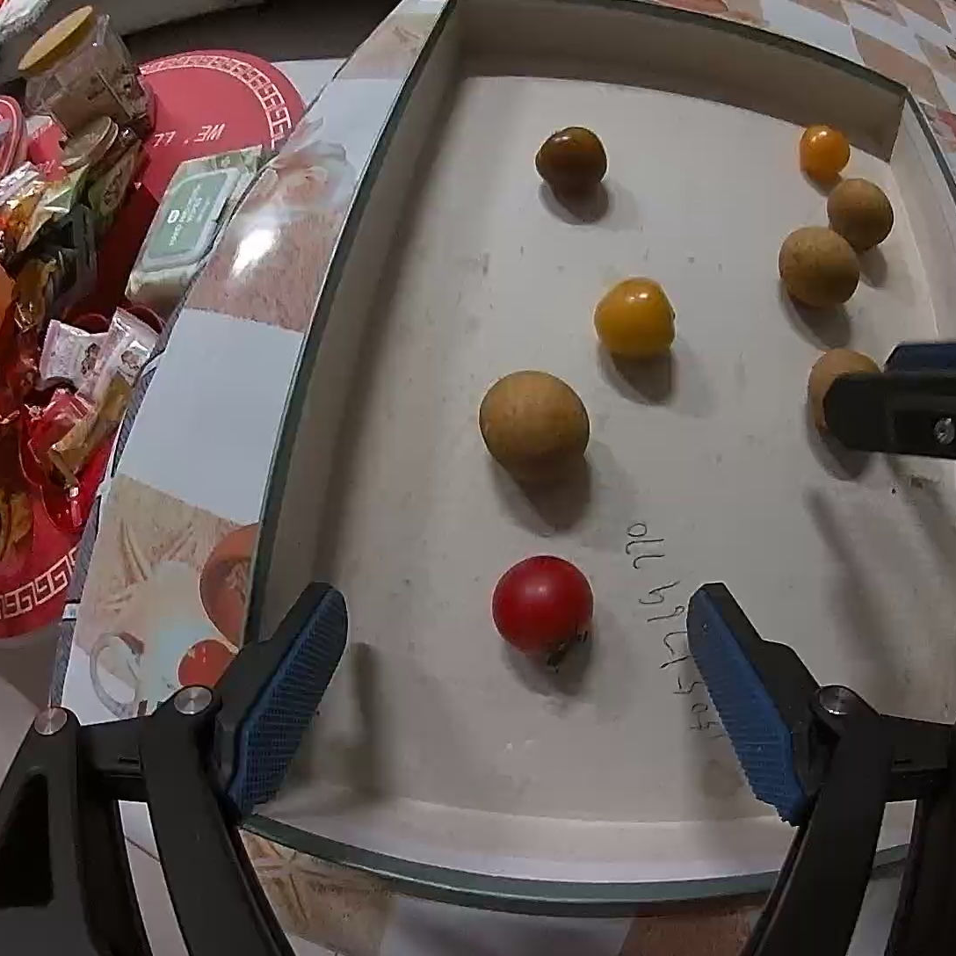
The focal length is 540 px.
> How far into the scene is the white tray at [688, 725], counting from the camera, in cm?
12 cm
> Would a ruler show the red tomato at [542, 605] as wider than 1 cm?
yes
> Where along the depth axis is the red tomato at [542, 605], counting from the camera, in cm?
11 cm
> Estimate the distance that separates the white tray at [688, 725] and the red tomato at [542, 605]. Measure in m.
0.06 m
